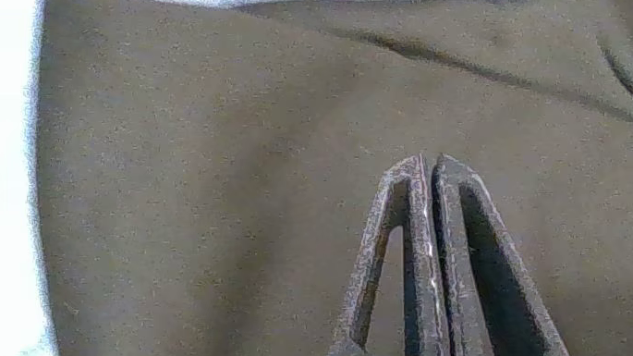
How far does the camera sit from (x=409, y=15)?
234mm

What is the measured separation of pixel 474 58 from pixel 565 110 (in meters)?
0.048

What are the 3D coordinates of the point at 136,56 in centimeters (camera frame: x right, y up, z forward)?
(-5.3, 3.6, 18.7)

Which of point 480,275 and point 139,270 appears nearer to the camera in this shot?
point 480,275

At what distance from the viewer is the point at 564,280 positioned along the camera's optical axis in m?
0.249

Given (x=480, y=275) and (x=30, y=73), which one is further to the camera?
(x=30, y=73)

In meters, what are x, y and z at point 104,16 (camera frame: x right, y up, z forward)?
(-0.062, 0.048, 0.187)

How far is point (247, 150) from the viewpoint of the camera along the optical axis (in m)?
0.203

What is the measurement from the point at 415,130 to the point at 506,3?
70 mm

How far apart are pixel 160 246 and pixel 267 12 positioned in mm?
93

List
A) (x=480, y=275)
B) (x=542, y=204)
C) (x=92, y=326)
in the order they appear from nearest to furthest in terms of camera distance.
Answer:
(x=480, y=275) → (x=92, y=326) → (x=542, y=204)

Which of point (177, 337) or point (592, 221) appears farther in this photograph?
point (592, 221)

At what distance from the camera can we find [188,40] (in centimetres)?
19.1

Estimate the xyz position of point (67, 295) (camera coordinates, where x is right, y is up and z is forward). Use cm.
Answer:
(-7.2, -3.5, 18.3)

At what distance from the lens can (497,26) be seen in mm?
243

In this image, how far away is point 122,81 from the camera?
0.611 ft

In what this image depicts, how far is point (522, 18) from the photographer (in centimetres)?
24.6

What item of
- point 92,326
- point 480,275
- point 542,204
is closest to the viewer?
point 480,275

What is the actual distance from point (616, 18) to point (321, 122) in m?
0.148

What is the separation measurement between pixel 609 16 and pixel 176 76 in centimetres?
19.0

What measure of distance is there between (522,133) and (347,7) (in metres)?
0.089

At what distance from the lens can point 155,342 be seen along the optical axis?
18.4cm

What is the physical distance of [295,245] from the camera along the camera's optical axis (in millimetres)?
209
